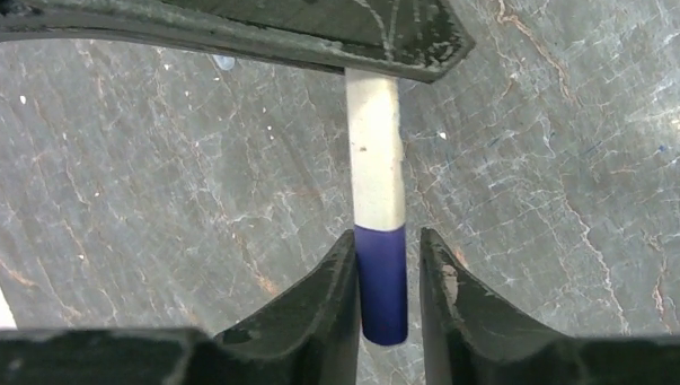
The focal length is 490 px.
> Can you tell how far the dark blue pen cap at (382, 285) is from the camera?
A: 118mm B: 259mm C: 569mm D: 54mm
A: 118mm
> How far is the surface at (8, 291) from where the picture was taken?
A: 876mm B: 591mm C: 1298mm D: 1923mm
B: 591mm
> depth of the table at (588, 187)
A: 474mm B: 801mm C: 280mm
C: 280mm
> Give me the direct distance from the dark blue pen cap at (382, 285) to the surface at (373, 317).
9mm
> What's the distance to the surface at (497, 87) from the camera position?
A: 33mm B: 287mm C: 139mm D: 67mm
B: 287mm
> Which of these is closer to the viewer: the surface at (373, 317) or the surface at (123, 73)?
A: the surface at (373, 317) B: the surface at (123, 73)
A: the surface at (373, 317)
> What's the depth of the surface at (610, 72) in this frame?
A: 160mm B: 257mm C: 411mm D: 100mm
B: 257mm
